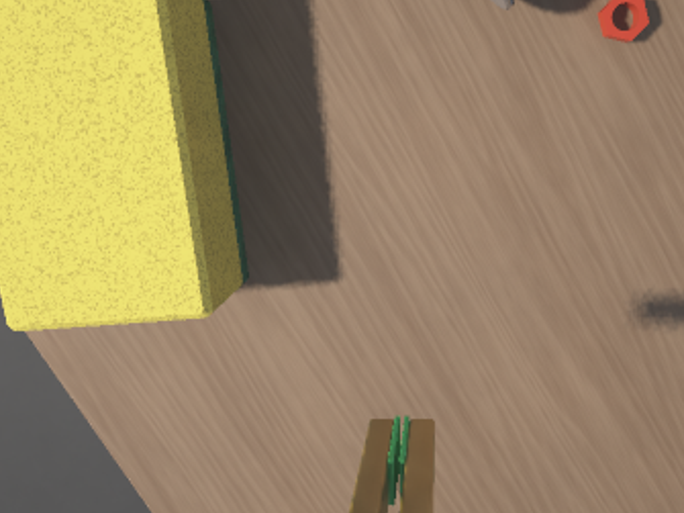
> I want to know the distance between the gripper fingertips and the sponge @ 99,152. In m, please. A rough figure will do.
roughly 0.11 meters
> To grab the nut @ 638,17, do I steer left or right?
right
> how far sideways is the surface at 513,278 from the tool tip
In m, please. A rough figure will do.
0.03 meters right
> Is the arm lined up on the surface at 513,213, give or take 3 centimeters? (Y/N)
N
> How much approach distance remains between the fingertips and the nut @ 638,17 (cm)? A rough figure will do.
roughly 8 centimeters
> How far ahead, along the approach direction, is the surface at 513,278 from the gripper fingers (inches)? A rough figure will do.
roughly 3 inches
